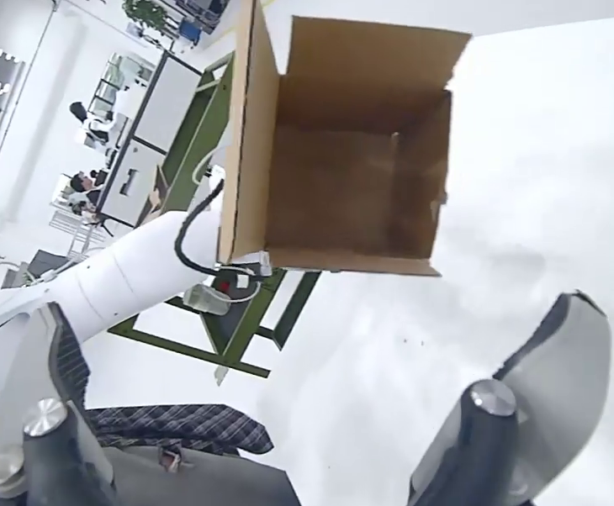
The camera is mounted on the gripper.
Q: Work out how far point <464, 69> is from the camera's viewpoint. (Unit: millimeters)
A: 513
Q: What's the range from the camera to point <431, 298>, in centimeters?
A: 42.9
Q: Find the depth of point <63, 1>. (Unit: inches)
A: 220.1
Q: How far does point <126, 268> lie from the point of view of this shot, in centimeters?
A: 40.2
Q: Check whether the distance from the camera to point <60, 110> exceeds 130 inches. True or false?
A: true
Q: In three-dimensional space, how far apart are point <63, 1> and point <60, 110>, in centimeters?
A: 153.6
